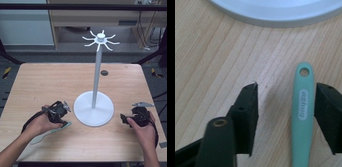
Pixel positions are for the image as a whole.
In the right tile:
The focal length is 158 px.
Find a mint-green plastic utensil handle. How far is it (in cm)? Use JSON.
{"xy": [302, 120], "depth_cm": 12.4}
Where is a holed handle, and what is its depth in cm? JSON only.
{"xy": [303, 109], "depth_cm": 12.4}
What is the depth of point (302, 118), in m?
0.12
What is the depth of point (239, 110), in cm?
7.4
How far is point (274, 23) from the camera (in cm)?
13.2
